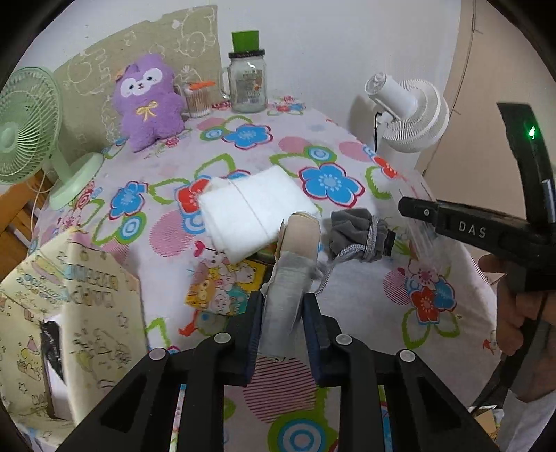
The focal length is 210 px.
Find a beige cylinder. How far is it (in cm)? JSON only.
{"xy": [301, 236], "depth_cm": 13.7}
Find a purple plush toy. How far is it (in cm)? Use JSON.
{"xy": [149, 104], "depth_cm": 28.0}
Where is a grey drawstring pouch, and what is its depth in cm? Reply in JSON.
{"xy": [358, 236], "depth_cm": 17.6}
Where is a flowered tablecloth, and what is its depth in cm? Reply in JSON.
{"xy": [243, 153], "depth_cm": 29.5}
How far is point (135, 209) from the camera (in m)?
0.239
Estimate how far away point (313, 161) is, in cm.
28.4
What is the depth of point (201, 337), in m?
0.156
